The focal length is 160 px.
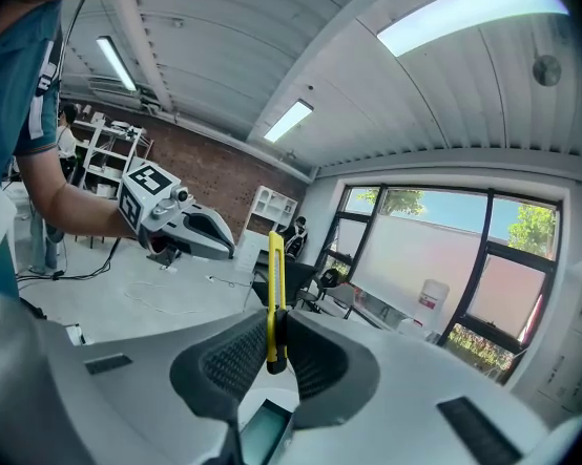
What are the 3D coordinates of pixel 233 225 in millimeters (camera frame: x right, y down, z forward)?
(-1608, -205, 4277)

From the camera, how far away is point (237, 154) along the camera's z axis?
4.000 meters

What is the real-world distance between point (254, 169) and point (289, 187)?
119.2 cm

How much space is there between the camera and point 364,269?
10.409 feet

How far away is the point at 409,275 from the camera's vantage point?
7.810 feet

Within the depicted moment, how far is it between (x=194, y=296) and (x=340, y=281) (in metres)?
2.944

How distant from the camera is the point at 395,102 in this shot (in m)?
1.483

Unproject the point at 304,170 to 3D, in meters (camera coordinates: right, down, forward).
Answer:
(0.430, -1.933, 4.769)

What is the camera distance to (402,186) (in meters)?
2.804

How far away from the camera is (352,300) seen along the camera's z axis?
2.530 meters

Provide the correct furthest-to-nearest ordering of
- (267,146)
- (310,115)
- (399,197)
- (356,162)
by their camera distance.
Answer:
1. (267,146)
2. (356,162)
3. (399,197)
4. (310,115)

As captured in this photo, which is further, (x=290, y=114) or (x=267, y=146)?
(x=267, y=146)

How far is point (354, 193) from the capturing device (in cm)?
392.5

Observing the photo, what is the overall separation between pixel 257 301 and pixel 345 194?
10.911ft

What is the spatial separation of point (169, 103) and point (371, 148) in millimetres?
4821

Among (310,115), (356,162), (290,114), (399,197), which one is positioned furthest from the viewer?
(356,162)

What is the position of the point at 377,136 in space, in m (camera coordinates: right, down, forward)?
(1.514, -1.616, 2.325)

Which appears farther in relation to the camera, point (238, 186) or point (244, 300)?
point (238, 186)

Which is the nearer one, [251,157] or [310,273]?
[310,273]

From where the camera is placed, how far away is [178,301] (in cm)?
177.0

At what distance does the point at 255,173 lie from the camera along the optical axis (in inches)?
169.53

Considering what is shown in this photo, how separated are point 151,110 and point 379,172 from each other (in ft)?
17.814

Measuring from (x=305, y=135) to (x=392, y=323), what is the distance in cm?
407.1
